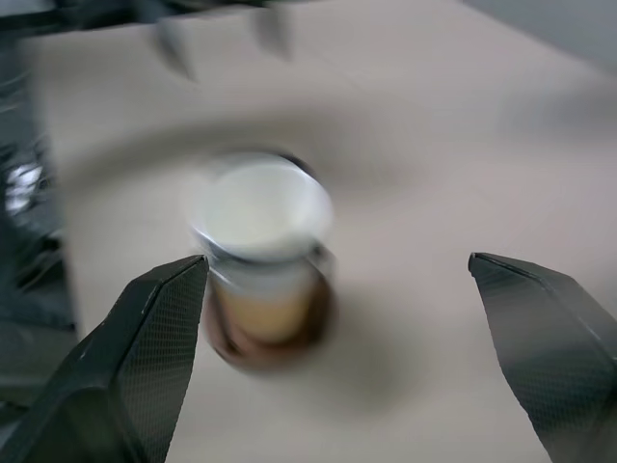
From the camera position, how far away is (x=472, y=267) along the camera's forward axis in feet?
0.331

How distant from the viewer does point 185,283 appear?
0.280 feet

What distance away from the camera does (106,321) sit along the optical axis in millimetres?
67

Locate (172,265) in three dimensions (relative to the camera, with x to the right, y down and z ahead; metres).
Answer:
(-0.031, 0.008, 0.089)

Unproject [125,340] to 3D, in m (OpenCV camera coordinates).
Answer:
(-0.029, 0.018, 0.062)

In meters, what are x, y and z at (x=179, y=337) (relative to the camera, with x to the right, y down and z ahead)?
(-0.026, 0.023, 0.081)

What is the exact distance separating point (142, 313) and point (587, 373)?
76 mm

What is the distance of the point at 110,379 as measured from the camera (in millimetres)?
56

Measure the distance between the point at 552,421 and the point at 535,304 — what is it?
0.070 ft

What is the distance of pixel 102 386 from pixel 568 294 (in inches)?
3.20

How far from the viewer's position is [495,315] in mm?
89

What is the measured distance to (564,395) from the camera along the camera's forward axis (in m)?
0.067

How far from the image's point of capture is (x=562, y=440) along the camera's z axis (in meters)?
0.067

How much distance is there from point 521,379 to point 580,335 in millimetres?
20

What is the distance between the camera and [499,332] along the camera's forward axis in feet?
0.286

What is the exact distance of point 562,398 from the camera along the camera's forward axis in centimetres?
6.7
